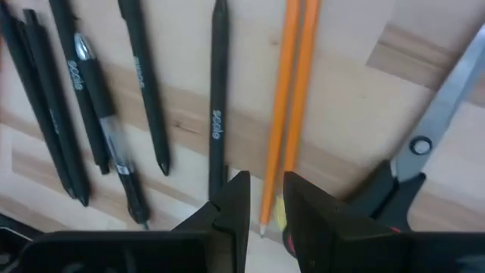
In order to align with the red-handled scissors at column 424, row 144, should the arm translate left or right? right
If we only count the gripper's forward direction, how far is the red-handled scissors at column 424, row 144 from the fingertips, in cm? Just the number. 3.1
